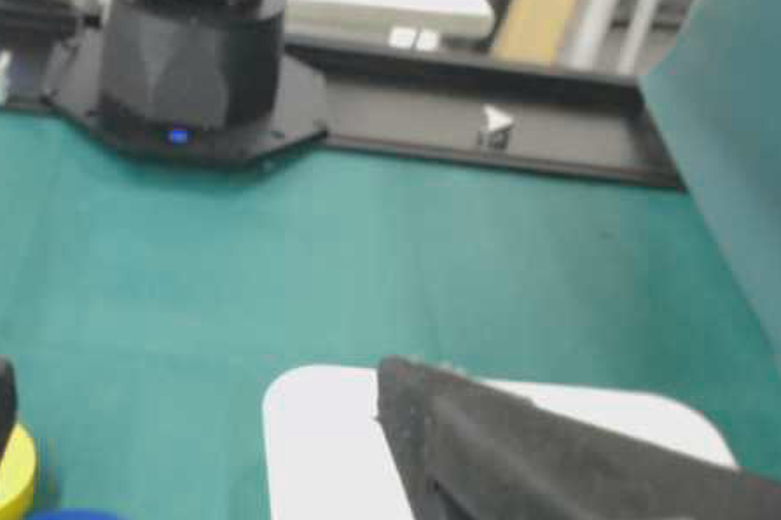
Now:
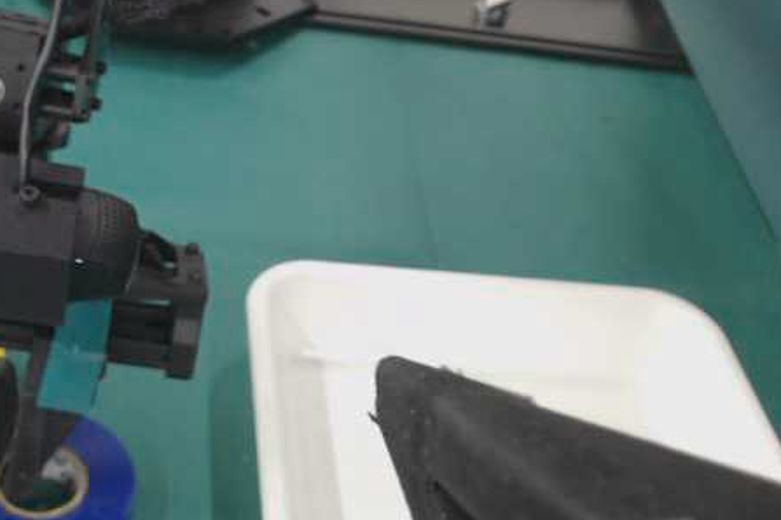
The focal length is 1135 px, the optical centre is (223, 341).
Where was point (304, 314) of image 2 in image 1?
[319, 418]
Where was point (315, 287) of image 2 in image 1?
[328, 391]
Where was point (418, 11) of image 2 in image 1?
[424, 134]
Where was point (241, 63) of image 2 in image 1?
[258, 183]
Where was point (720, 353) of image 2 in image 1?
[718, 455]
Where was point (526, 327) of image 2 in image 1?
hidden
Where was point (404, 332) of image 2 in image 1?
hidden
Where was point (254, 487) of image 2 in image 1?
out of view
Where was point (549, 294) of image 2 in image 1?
[552, 398]
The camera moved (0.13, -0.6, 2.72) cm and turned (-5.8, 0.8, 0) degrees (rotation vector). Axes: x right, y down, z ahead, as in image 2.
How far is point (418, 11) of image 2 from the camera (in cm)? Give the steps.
In image 1: (424, 134)
Lens distortion: small
Without the rotation = (424, 134) rotated by (5.8, -0.8, 0) degrees = (412, 13)
Parallax in x = 412 - 418 = -6 px, too small to triangulate
Estimated depth ≈ 76.0 cm
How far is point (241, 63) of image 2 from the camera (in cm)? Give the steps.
In image 1: (258, 183)
Lens distortion: small
Without the rotation = (258, 183) rotated by (5.8, -0.8, 0) degrees = (243, 64)
Parallax in x = 243 - 241 = 2 px, too small to triangulate
Estimated depth ≈ 69.6 cm
